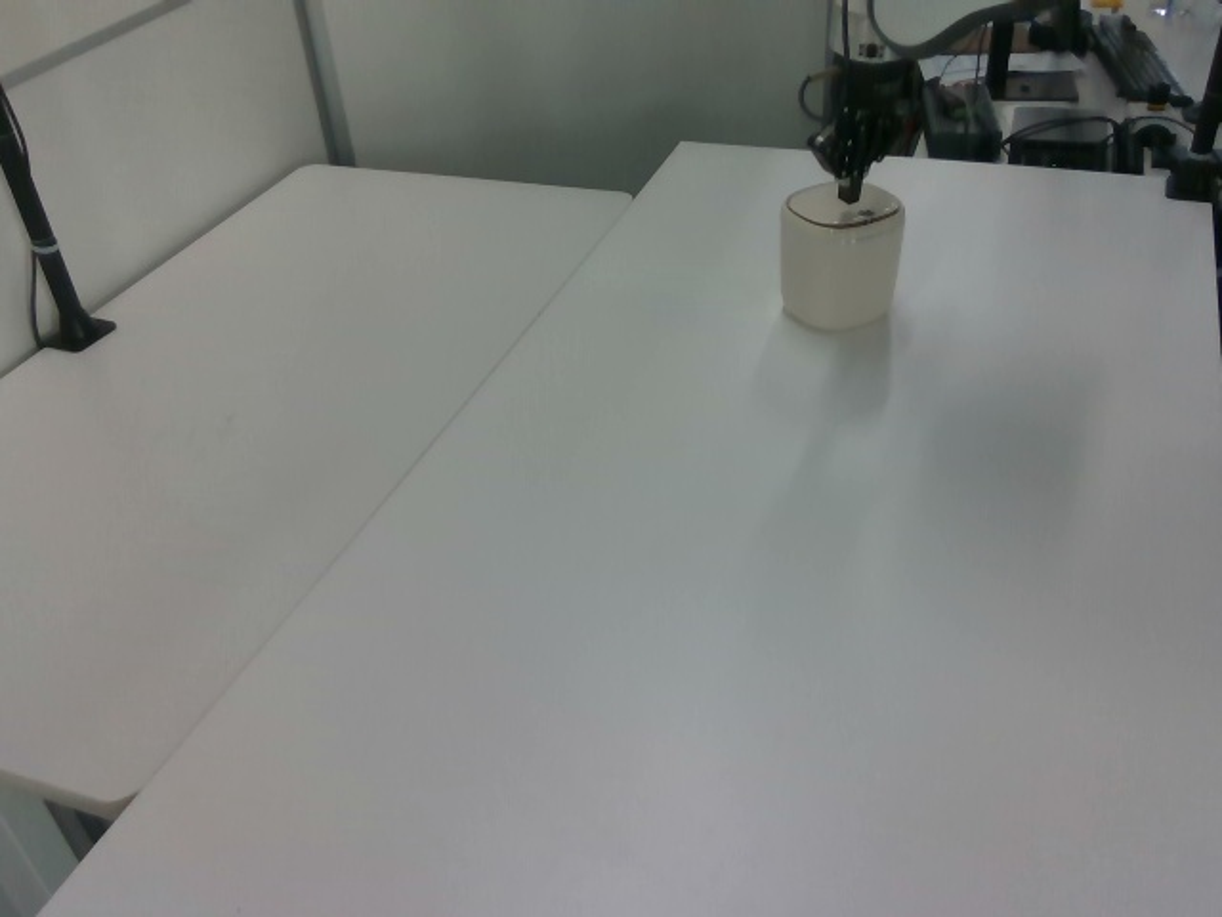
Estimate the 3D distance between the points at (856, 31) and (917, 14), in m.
0.15
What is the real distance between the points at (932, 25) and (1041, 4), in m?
0.09
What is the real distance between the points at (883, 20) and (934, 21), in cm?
4.7
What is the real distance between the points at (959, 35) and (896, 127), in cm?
26.5
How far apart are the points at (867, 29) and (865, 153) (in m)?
0.16
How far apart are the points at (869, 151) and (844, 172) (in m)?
0.04
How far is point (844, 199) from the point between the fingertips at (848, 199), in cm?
1.7
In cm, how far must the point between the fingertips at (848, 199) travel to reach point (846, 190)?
2.4
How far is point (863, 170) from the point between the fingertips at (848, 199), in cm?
4.3
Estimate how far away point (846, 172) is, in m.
1.28
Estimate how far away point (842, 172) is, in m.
1.27
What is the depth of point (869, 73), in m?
1.18
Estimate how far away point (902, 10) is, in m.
1.01
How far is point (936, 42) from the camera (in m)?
1.02
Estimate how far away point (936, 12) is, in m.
1.00
